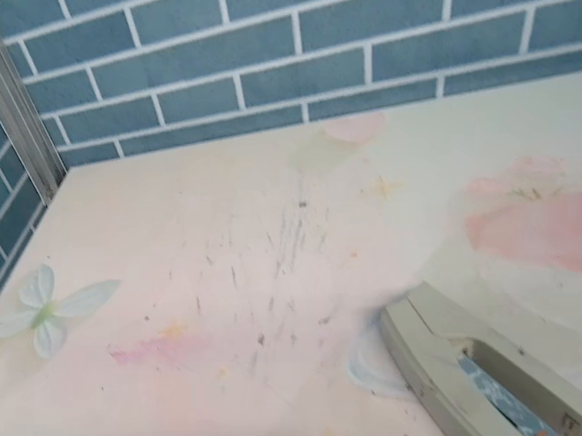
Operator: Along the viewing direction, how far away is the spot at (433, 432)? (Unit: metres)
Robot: About 0.262 metres
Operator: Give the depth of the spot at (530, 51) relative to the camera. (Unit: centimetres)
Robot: About 51.8 centimetres
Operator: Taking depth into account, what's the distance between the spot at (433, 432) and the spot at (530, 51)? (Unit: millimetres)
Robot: About 369 millimetres
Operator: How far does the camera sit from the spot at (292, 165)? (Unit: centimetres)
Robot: About 47.0 centimetres
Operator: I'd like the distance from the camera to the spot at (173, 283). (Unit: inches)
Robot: About 14.8 inches
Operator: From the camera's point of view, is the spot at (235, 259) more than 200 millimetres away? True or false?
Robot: True
